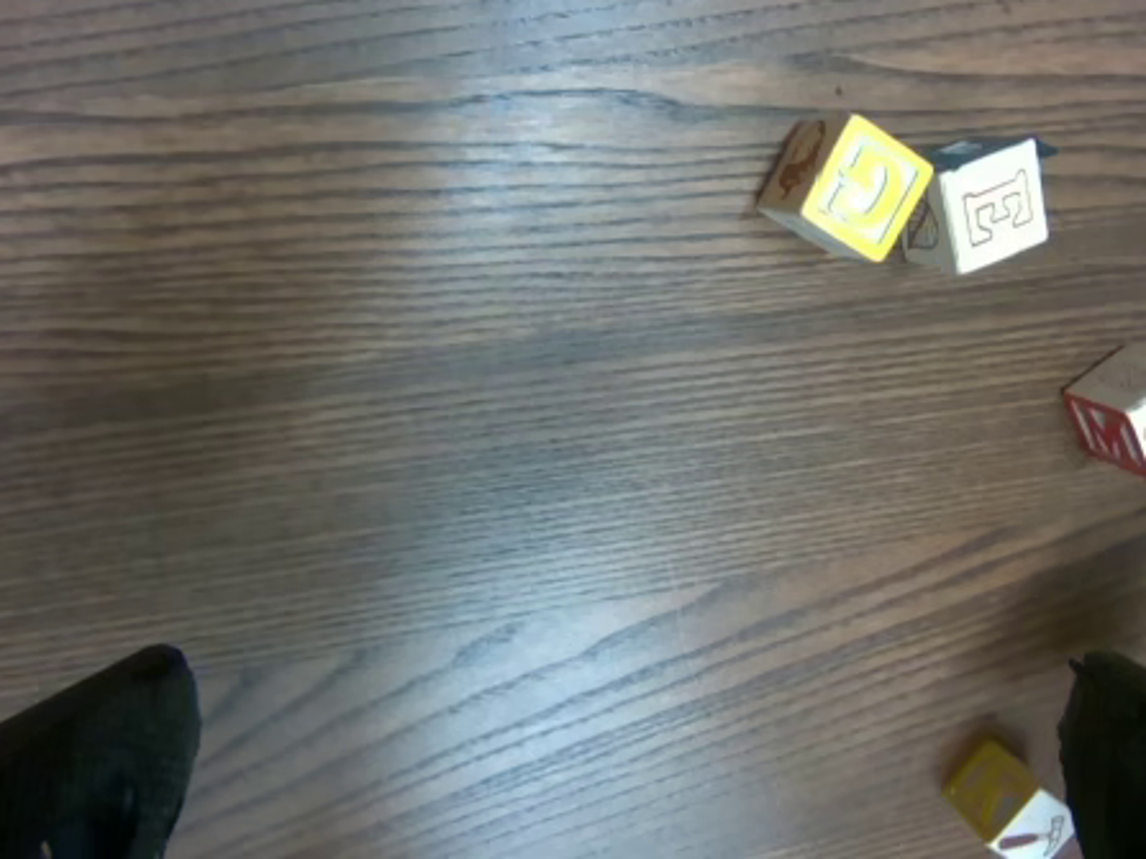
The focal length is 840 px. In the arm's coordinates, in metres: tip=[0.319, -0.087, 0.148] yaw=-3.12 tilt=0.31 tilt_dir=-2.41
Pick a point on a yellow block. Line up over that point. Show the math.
Yellow block: at (998, 796)
Going straight down, the gripper lands at: (484, 378)
Error right in the image ≈ 0.185 m
Error up in the image ≈ -0.166 m
Image right, in the arm's axes = (cos(yaw), sin(yaw)) = (cos(-3.12), sin(-3.12)) = (-1.000, -0.022)
Image up, in the arm's axes = (-sin(yaw), cos(yaw)) = (0.022, -1.000)
Move = error right × image right + error up × image up = 0.185 × (-1.000, -0.022) + (-0.166) × (0.022, -1.000) = (-0.189, 0.162) m
Target = tip + move = (0.319, -0.087) + (-0.189, 0.162) = (0.130, 0.075) m
Length of the move = √((-0.189)² + 0.162²) = 0.249 m
Lined up already (within 0.02 m)? 0.249 ≥ 0.02, so no
